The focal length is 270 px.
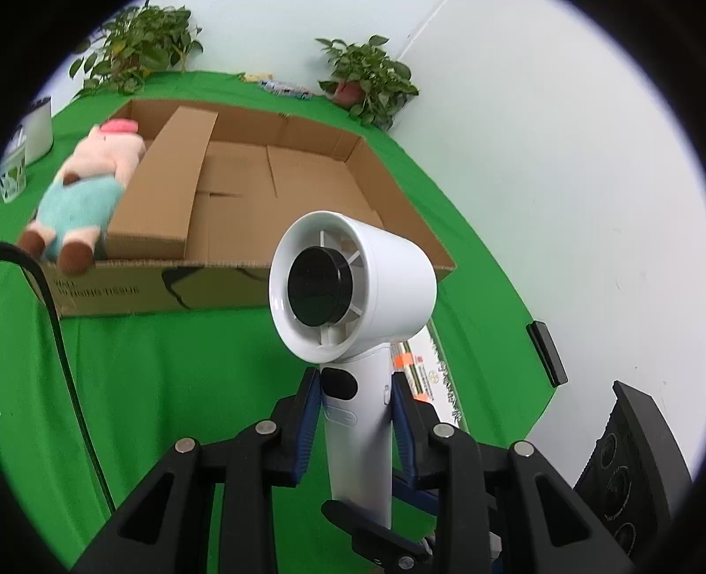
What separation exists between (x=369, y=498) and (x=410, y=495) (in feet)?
0.07

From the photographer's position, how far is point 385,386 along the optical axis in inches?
4.22

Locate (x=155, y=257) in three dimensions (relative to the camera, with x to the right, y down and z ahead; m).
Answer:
(-0.137, -0.034, 0.147)

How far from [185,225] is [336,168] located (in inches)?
16.11

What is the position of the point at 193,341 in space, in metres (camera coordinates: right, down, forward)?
(-0.138, 0.030, 0.199)

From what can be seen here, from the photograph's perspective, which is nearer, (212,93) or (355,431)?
(355,431)

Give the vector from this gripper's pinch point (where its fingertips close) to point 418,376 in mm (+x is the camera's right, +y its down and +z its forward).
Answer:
(62, 35, 126)

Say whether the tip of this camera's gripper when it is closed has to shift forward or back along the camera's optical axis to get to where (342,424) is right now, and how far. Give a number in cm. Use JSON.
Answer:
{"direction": "back", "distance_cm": 2.4}

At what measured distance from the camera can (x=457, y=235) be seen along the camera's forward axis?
2.045 feet

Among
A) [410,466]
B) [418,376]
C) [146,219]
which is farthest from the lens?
[418,376]

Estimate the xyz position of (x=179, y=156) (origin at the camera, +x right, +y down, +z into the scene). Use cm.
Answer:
(-16.4, -13.9, 18.4)

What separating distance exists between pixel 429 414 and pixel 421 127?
3.537 ft

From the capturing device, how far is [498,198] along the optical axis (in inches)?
26.12

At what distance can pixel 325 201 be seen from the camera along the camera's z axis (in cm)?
40.5

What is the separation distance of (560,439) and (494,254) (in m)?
0.57

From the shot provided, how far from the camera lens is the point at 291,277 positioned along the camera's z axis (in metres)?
0.10

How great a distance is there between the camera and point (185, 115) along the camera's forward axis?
0.23 meters

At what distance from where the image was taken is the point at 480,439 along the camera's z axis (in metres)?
0.29

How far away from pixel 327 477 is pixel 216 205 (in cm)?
32.4

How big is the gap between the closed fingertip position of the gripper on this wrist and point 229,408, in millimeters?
123

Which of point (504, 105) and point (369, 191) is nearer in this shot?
point (369, 191)

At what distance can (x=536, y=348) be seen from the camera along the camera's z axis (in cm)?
51.7

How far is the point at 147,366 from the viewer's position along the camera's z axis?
16.6cm

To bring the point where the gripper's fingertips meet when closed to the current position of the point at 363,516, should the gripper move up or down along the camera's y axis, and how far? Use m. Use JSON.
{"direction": "down", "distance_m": 0.070}

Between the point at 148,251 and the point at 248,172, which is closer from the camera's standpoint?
the point at 148,251

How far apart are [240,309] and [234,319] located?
0.01 meters

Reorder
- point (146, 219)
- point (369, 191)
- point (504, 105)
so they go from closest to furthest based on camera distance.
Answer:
1. point (146, 219)
2. point (369, 191)
3. point (504, 105)
